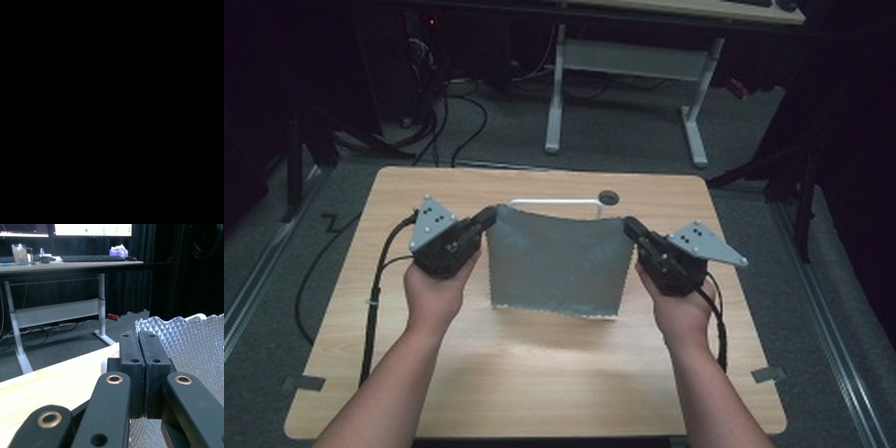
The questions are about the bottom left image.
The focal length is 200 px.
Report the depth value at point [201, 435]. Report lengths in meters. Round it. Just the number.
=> 0.05
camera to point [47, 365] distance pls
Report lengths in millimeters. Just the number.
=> 1536
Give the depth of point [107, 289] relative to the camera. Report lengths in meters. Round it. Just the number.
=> 2.30
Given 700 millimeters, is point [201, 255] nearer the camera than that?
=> no
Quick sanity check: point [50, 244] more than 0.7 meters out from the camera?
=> yes
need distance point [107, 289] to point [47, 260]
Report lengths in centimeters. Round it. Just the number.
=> 112
